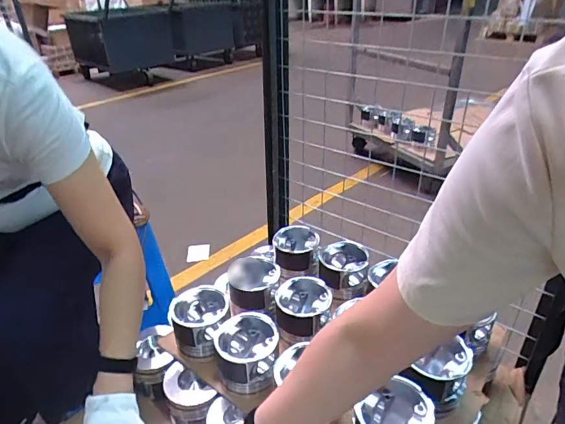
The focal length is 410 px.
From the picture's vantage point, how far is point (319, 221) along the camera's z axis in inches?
40.80

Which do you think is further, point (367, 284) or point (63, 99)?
point (367, 284)

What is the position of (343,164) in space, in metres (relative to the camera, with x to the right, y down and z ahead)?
(0.144, -0.112, 0.958)

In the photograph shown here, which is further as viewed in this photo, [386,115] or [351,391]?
[386,115]

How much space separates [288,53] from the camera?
0.85 m

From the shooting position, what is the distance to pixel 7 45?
1.623ft

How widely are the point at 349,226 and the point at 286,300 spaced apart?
276 mm

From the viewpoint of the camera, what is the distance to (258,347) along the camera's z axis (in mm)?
704

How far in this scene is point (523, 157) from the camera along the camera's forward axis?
0.23m

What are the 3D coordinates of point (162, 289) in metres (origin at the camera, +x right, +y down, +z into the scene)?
(-0.309, 0.200, 1.052)

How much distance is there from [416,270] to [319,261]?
59.5 cm

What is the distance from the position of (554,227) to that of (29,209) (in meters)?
0.76

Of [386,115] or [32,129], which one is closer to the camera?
[32,129]

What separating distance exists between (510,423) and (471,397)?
13.6 centimetres

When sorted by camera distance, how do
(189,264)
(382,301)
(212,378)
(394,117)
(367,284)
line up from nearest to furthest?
(382,301)
(212,378)
(367,284)
(189,264)
(394,117)

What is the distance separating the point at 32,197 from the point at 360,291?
66.1 cm

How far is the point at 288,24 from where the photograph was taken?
30.49 inches

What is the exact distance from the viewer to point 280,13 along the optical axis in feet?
2.52

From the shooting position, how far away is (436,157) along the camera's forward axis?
168.8 cm

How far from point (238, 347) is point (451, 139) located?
1334 mm

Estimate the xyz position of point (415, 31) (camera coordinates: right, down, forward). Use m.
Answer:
(0.218, -0.296, 0.667)

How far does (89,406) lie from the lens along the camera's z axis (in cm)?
58.9

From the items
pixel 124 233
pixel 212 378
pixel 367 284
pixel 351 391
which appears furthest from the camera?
pixel 367 284
